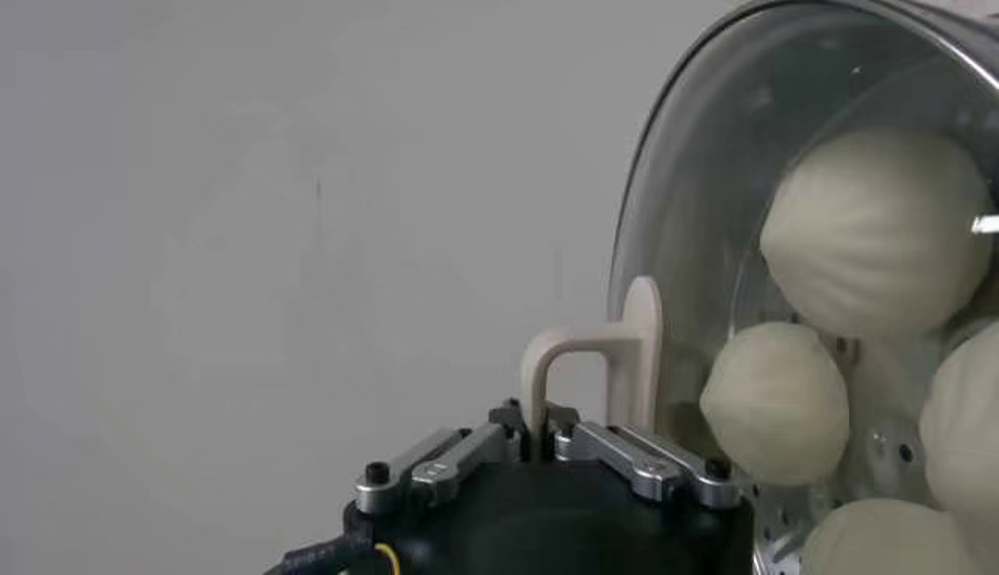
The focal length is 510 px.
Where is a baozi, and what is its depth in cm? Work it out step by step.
Position in the image: (876, 257)
Endpoints: (875, 128), (875, 336)
Size in the image = 336 - 128 = 208 px
Real size ≈ 7.5 cm
Distance from the camera = focal length × real size / size in the image = 510 × 7.5 / 208 = 18.4 cm
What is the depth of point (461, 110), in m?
0.463
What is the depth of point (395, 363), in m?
0.475
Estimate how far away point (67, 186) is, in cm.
45.1
